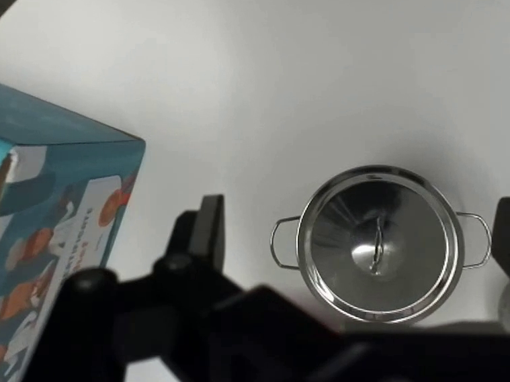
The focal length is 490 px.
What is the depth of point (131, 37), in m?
0.389
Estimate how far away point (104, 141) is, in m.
0.328
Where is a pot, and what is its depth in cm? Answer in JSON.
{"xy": [382, 246], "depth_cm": 31.2}
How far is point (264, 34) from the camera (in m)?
0.374
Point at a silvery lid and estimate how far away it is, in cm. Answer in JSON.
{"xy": [351, 276], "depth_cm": 31.7}
